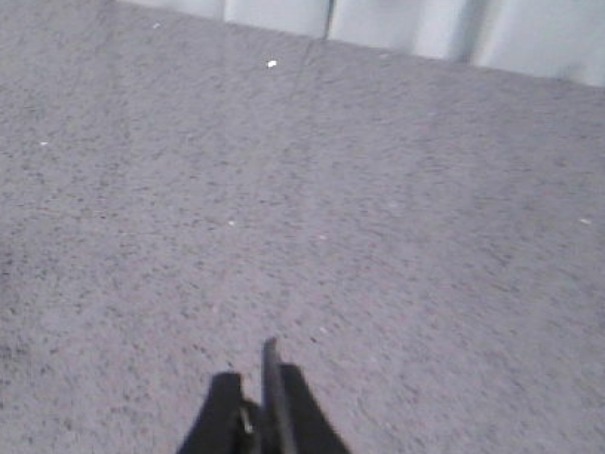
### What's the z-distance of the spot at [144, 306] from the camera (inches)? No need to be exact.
Around 16 in

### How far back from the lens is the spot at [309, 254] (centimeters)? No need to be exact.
Around 46 cm

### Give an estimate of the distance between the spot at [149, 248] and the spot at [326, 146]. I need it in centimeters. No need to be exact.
Around 16 cm

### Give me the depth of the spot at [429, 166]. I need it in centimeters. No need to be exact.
Around 53 cm

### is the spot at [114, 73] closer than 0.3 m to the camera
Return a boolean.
False

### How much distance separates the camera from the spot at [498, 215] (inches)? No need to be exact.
Around 20 in

